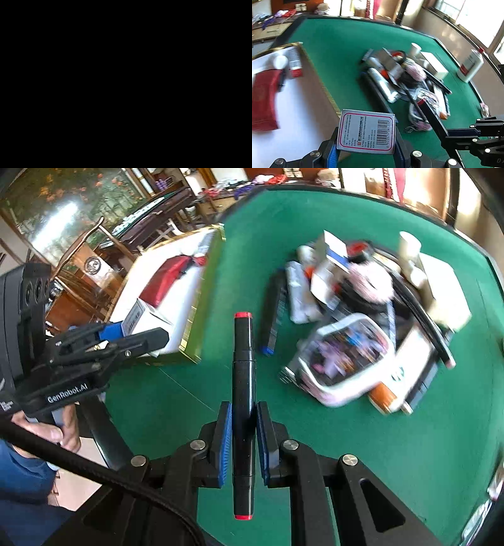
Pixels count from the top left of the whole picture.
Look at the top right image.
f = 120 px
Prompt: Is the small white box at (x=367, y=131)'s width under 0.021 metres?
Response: No

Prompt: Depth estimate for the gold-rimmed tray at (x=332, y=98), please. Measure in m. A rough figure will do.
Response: Around 0.24 metres.

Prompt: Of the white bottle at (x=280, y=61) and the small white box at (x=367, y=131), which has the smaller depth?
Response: The small white box is closer.

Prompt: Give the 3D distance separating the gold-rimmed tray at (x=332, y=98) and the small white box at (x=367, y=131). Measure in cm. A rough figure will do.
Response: They're about 16 centimetres apart.

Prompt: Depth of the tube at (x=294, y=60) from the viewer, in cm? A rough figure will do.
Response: It's about 24 centimetres away.

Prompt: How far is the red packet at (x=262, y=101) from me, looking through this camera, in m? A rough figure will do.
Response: Its depth is about 0.17 metres.

